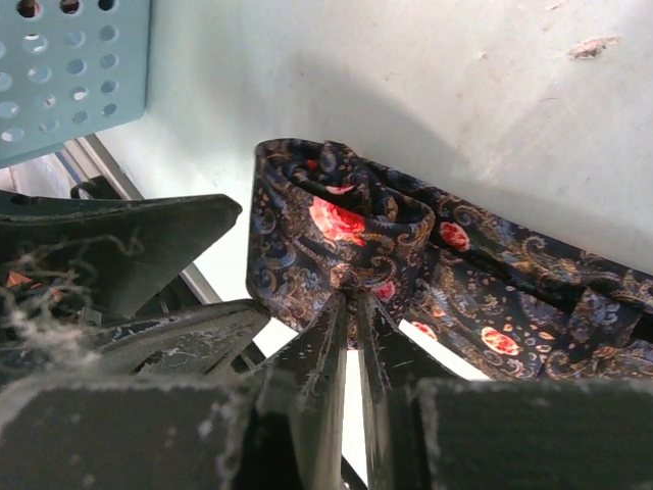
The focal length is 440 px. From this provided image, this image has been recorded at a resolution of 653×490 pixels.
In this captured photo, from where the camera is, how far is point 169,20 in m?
0.211

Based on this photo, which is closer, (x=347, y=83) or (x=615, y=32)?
(x=615, y=32)

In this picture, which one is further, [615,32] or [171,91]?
[171,91]

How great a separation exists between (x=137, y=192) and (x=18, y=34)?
6.02 inches

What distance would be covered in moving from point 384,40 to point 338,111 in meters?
0.033

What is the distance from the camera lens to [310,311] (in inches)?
4.68

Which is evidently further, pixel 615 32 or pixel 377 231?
pixel 377 231

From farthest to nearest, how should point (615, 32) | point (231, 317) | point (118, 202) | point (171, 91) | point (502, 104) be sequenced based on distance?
1. point (171, 91)
2. point (118, 202)
3. point (231, 317)
4. point (502, 104)
5. point (615, 32)

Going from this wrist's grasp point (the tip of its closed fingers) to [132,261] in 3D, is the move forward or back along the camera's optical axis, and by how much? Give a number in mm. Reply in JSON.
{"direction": "forward", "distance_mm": 41}

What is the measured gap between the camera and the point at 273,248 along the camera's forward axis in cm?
15.4

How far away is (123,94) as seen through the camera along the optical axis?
24.0 centimetres

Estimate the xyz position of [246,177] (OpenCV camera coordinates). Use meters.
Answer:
(-0.039, -0.034, 0.221)

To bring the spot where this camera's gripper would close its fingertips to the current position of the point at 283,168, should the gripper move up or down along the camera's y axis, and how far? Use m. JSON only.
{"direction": "up", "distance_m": 0.044}

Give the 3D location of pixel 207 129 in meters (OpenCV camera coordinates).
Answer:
(-0.060, -0.059, 0.227)

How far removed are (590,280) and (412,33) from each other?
87 millimetres

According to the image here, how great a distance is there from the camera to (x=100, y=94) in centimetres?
22.9

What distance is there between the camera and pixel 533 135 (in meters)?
0.117

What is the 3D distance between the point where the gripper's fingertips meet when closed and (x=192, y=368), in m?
0.061

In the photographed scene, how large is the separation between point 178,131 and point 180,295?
0.415 feet

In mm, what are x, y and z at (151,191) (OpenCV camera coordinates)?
(-119, -37, 306)

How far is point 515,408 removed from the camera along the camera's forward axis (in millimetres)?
32

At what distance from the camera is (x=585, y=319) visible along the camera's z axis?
11.2 centimetres

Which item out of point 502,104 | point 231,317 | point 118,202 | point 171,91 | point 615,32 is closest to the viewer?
point 615,32

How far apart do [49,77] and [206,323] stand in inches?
5.61

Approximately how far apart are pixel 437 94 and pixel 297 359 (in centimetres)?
9.1

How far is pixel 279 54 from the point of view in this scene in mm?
171

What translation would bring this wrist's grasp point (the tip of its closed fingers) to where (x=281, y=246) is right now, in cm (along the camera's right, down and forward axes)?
(-2.4, -1.8, 0.3)
